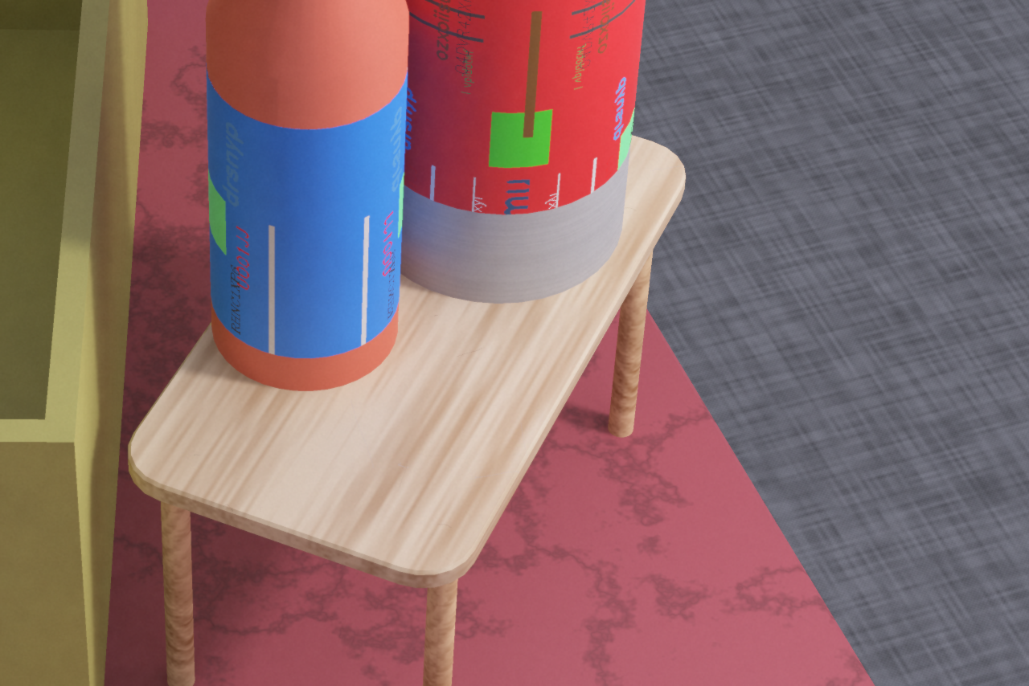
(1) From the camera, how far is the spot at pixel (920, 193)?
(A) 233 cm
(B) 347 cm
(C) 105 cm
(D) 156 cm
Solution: A
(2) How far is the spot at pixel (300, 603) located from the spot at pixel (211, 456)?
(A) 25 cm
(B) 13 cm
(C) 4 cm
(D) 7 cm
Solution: B
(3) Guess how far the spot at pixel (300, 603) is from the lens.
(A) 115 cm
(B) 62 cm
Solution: A
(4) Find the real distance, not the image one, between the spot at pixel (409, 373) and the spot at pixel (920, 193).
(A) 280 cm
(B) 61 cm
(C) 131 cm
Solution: C
